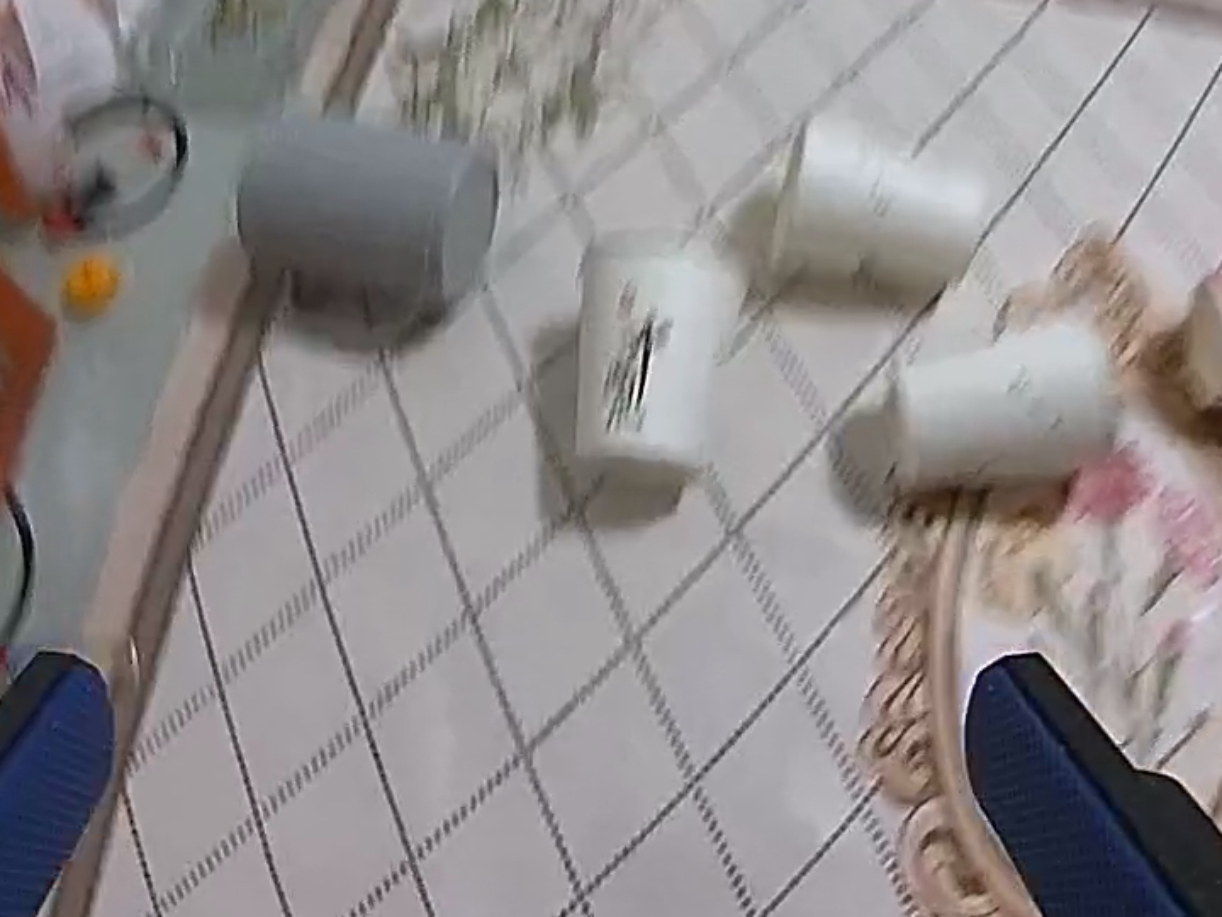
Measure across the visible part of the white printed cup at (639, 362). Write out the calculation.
Real size: about 5.7 cm
Edges: (575, 356), (715, 370)
Size in the image = sqrt((715 - 575)^2 + (370 - 356)^2) = 141 px
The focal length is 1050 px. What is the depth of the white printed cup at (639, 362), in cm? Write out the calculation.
Distance = focal length * real size / size in the image = 1050 * 5.7 / 141 = 42.4 cm
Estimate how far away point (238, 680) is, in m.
0.424
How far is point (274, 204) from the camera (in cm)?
45.6
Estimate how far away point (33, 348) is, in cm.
50.8
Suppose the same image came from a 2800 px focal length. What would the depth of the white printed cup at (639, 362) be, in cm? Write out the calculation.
Distance = focal length * real size / size in the image = 2800 * 5.7 / 141 = 113.2 cm
